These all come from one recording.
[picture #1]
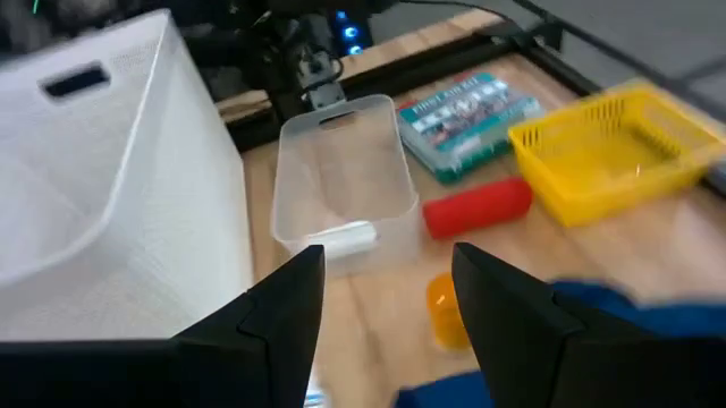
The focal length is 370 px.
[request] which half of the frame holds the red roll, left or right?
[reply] Right.
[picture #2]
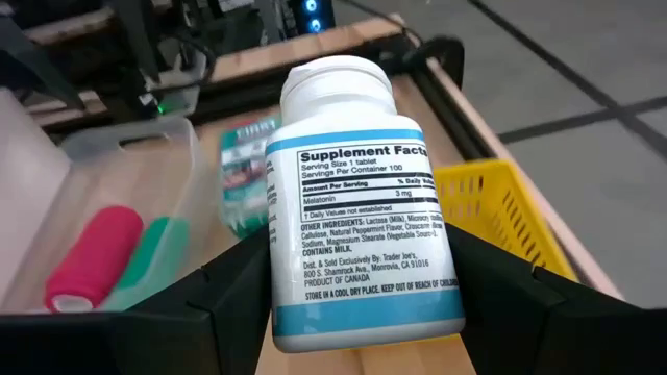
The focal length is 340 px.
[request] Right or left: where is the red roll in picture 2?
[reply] Left.
